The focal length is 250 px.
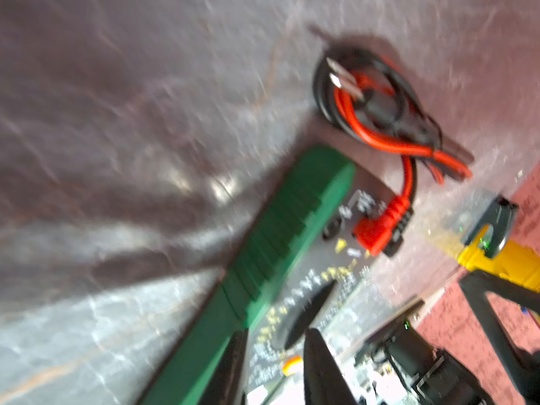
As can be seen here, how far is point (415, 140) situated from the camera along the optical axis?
0.097 metres

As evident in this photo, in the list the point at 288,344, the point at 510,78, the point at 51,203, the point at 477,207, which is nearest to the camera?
the point at 51,203

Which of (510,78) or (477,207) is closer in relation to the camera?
(510,78)

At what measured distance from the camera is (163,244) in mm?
87

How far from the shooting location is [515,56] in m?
0.165

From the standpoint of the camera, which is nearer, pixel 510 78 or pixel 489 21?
pixel 489 21

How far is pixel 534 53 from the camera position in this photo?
181 millimetres

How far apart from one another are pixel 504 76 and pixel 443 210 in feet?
0.434

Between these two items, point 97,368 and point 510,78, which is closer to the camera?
point 97,368

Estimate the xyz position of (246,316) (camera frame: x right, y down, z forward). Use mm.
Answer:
(-9, 41, 98)

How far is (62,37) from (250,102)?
0.145ft

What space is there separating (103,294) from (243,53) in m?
0.083

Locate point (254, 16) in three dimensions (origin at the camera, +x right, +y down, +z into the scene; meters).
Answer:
(-0.004, -0.045, 0.065)

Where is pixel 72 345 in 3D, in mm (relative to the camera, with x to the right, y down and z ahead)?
(-67, 46, 89)

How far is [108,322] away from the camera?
92 millimetres

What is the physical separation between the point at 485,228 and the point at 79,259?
1.824 feet

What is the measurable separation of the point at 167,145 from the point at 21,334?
0.068 metres

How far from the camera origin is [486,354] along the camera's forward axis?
2.030ft

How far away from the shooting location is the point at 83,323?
0.284 feet

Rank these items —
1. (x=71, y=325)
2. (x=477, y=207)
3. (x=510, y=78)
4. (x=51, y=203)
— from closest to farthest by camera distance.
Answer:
(x=51, y=203) → (x=71, y=325) → (x=510, y=78) → (x=477, y=207)

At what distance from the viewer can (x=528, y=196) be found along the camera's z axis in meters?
0.521

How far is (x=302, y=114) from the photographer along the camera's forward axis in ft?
0.299

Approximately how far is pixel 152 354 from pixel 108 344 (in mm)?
24
